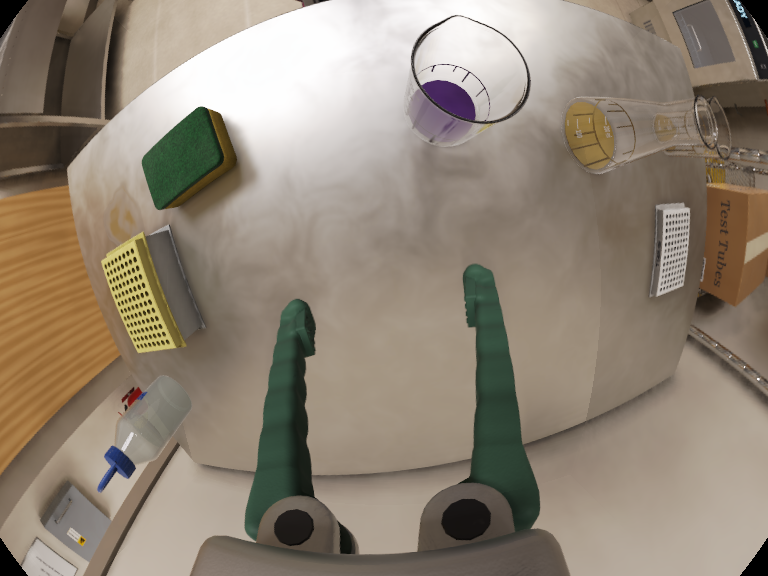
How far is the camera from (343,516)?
0.988ft

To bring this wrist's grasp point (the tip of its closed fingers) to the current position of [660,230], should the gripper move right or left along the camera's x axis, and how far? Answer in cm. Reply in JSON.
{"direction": "right", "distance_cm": 34.7}

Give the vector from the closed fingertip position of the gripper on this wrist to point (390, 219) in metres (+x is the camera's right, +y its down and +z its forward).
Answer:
(0.004, -0.067, 0.062)

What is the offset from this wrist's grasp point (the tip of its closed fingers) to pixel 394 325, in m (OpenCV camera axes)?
(0.009, 0.030, 0.097)

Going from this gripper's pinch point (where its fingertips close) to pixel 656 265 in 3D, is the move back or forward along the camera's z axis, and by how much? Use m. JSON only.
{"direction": "forward", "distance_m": 0.062}

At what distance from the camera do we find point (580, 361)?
0.948ft

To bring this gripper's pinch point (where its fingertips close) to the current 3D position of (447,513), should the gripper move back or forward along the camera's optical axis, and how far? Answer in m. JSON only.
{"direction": "back", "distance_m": 0.134}

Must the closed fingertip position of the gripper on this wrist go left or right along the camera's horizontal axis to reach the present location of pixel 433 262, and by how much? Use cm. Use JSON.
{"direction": "right", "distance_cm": 4.4}

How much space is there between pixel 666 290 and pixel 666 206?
0.115 m

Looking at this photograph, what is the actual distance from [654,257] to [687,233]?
0.270 feet

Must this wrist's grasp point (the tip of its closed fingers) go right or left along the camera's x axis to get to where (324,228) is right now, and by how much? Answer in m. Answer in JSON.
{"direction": "left", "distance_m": 0.055}

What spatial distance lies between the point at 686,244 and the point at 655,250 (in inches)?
2.99

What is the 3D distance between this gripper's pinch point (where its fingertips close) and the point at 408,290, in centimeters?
8.7

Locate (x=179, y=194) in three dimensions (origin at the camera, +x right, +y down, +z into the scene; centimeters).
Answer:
(-18.9, -8.6, 19.6)

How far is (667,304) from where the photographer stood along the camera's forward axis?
0.261 meters

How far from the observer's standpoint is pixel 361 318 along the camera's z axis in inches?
10.56

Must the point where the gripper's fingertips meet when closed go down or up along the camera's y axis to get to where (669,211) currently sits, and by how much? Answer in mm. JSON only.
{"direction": "up", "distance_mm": 103}

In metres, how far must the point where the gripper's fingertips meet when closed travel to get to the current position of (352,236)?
0.091

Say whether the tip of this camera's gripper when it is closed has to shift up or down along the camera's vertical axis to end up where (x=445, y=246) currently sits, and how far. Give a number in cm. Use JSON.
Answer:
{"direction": "up", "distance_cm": 4.4}

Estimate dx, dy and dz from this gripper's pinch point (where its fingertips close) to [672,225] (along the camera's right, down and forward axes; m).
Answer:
(0.369, -0.087, 0.035)
